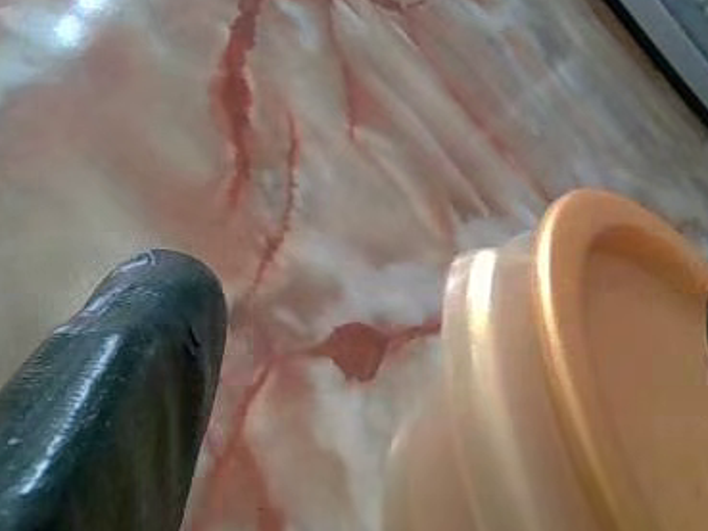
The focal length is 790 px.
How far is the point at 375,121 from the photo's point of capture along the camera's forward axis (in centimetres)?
25.7

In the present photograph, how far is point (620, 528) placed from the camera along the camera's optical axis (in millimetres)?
107

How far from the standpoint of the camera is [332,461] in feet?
0.535

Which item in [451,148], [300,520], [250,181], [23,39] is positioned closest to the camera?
[300,520]

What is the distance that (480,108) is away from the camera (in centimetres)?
32.8

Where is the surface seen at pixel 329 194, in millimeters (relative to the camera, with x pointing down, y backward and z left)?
(-19, -217, 6)

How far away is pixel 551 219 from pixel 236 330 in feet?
0.227

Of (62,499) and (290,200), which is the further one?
(290,200)

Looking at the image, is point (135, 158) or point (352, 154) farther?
point (352, 154)

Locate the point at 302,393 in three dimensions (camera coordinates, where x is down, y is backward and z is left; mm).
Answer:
(28, -168, 11)

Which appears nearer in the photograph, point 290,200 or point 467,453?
point 467,453

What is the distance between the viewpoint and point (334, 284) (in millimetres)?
197

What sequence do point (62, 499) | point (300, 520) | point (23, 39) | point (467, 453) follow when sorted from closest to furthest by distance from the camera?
point (62, 499) < point (467, 453) < point (300, 520) < point (23, 39)

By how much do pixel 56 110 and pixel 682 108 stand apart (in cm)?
64.3

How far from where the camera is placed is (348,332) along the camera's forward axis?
190 millimetres

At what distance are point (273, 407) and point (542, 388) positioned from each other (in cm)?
6.2

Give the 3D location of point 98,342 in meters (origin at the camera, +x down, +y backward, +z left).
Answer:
(0.008, -0.078, 0.025)

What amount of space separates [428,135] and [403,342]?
10.3 centimetres

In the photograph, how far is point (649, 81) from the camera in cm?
63.9

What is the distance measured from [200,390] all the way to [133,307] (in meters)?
0.014

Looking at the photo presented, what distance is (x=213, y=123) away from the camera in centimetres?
19.9

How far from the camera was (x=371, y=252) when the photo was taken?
0.215 metres

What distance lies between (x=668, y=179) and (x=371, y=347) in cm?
35.9
